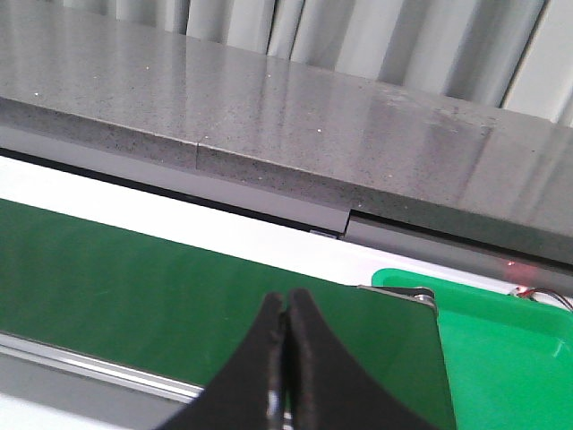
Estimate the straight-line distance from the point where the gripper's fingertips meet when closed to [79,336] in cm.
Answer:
26.5

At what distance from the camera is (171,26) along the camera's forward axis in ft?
3.693

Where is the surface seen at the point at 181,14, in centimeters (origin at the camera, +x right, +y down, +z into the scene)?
(-25.7, -47.8, 111.9)

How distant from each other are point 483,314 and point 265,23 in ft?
2.762

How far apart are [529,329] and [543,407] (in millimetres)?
107

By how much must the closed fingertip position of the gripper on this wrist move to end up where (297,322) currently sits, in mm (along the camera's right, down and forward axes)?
(0, -7, -24)

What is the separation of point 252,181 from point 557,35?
2.752 feet

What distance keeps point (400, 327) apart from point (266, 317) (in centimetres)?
32.8

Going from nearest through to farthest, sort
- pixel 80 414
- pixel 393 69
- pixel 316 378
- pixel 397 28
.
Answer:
pixel 316 378, pixel 80 414, pixel 397 28, pixel 393 69

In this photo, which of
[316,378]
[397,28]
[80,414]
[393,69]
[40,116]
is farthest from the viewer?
[393,69]

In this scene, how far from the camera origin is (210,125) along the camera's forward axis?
2.116ft

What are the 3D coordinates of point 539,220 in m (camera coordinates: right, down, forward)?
(0.334, 0.021, 0.581)

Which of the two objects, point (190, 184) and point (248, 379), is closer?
point (248, 379)

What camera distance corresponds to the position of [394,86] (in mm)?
1089

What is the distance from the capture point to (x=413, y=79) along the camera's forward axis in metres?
1.102

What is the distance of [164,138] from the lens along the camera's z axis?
0.586 m

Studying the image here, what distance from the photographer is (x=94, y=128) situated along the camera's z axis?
597mm

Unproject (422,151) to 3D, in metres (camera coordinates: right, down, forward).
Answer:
(0.227, -0.086, 0.724)

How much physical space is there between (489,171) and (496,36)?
50.5 cm

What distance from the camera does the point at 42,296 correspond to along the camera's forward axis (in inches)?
13.72

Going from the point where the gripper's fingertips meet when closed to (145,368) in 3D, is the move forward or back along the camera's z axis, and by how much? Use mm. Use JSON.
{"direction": "forward", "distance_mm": 196}

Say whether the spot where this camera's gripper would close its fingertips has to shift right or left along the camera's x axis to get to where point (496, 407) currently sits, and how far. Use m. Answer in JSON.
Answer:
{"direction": "right", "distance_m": 0.200}

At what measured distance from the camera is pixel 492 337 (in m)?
0.508

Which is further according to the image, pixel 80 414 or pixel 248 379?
pixel 80 414

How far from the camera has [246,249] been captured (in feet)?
1.859

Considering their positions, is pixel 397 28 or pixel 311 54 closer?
pixel 397 28

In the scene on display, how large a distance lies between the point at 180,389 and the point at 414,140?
0.595 metres
